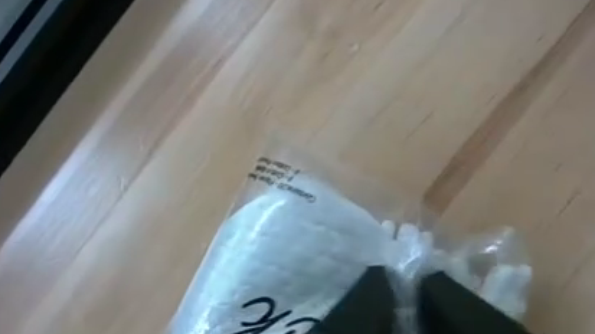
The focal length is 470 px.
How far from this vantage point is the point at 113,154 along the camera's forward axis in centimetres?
16.3

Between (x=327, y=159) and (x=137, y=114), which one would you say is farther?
(x=137, y=114)

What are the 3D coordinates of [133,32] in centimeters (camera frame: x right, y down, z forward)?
(-5.5, -4.5, 17.1)

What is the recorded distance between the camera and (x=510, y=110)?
0.11 meters

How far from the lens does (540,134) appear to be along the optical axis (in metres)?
0.11

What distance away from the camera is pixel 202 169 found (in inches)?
5.74

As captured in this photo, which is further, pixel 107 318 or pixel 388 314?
pixel 107 318

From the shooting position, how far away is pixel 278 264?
11.2 cm

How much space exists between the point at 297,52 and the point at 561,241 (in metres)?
0.09

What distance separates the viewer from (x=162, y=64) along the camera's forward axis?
6.40 inches

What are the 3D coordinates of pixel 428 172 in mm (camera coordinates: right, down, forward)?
(33, 1, 116)

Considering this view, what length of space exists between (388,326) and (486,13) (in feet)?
0.28

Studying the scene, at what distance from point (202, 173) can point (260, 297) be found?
0.157ft

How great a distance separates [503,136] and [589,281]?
3.9 centimetres

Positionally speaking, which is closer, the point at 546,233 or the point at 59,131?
the point at 546,233

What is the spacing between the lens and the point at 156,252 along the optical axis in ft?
0.48

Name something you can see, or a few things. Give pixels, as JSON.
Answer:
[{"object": "crinkly clear-plastic packet", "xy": [287, 290]}]

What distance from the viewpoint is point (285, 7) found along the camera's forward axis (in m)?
0.15
